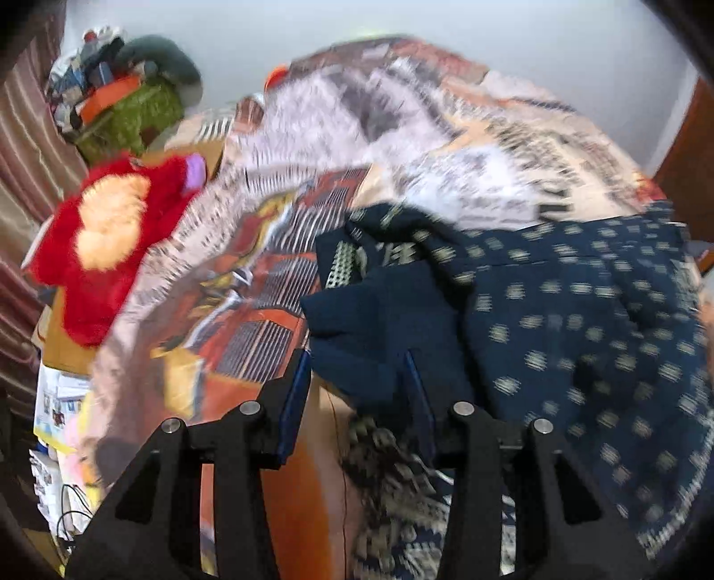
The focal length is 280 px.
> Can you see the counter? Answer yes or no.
no
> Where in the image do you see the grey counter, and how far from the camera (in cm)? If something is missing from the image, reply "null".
null
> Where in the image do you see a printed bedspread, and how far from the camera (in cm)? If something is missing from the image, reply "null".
277,277, 19.9 centimeters
